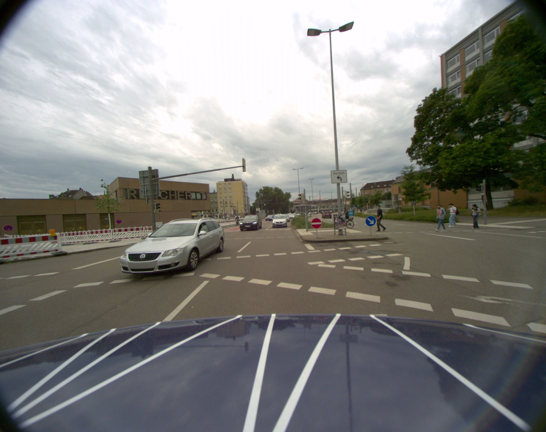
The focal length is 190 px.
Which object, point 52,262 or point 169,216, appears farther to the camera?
point 169,216

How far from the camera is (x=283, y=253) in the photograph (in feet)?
27.2

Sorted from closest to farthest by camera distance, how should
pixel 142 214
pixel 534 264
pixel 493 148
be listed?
pixel 534 264
pixel 493 148
pixel 142 214

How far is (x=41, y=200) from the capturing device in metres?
20.1

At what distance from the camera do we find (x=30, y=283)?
5429 mm

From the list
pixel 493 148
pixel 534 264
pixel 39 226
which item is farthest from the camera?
pixel 39 226

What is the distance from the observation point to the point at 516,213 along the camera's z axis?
19493mm

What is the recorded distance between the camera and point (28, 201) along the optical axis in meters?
19.5

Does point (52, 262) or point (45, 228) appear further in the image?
point (45, 228)

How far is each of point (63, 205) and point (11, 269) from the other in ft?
61.6

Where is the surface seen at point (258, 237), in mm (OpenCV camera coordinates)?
(-1179, 1430, 14255)

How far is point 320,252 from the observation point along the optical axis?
8.19m

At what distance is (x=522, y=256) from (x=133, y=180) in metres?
34.2

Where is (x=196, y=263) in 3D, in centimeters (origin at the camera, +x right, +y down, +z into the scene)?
(-231, 134, 571)

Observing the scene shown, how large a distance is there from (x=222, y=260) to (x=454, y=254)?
8.39 metres

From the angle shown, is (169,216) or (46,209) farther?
(169,216)

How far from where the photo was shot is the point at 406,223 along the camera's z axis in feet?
71.7

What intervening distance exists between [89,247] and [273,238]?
12.9m

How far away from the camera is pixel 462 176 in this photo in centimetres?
2181

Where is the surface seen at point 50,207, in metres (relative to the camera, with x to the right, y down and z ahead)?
(-23.98, -1.09, 20.51)

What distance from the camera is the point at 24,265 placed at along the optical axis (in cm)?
891

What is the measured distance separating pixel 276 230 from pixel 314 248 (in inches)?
434

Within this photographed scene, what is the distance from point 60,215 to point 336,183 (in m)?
28.9
